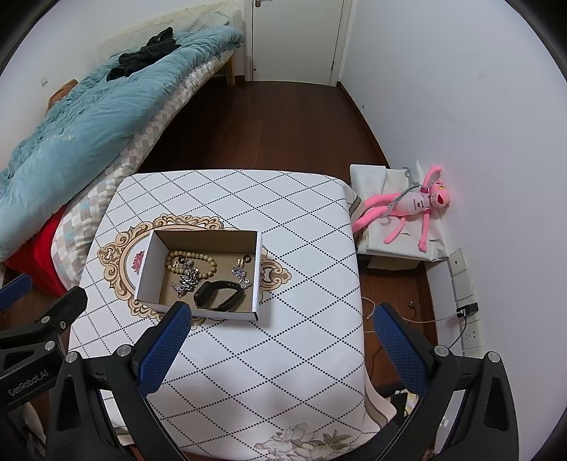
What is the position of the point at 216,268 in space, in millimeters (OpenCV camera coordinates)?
(-109, 46, 352)

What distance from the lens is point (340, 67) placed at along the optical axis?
5.172 ft

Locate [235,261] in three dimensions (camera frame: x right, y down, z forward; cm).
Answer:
(-7.8, 3.4, 36.0)

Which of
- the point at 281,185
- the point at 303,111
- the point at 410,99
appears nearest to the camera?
the point at 281,185

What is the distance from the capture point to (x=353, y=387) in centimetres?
26.6

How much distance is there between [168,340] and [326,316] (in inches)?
11.22

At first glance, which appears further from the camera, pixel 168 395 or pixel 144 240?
pixel 144 240

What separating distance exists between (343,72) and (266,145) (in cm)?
130.5

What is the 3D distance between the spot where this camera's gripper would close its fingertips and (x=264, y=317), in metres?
0.209

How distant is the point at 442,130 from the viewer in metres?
0.578

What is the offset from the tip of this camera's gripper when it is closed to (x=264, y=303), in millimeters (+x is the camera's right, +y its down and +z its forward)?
(-29, 61, 201)

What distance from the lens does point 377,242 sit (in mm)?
674

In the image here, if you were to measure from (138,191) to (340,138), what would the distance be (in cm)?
125.7

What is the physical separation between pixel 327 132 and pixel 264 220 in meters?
1.189

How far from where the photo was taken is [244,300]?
0.328m

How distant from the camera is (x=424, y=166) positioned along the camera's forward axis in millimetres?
735

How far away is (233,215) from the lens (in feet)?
1.338

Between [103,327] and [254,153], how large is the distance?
1107 millimetres

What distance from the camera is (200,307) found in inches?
11.99

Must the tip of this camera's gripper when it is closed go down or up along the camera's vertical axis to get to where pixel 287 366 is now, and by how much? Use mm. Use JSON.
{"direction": "down", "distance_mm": 147}

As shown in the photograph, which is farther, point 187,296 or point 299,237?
point 299,237

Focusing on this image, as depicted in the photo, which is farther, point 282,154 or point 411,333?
point 282,154

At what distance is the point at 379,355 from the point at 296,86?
2.195 metres

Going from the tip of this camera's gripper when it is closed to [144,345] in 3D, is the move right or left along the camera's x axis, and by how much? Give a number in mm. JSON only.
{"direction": "left", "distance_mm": 53}

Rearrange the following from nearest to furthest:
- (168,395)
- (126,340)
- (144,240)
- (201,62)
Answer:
(168,395) < (126,340) < (144,240) < (201,62)

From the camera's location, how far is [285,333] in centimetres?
30.9

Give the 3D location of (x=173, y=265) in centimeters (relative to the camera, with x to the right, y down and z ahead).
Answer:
(-18.7, 4.3, 34.2)
